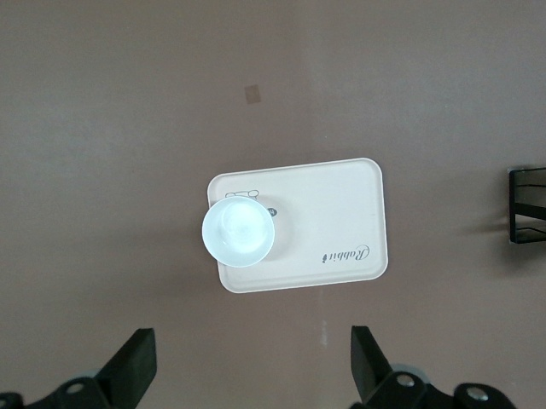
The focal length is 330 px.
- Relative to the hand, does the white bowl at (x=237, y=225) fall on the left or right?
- Left.
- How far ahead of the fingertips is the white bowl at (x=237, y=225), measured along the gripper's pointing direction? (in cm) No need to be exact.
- About 42 cm.
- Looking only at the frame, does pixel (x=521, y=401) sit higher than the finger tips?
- No.
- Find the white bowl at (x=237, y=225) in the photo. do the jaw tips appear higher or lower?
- Lower.
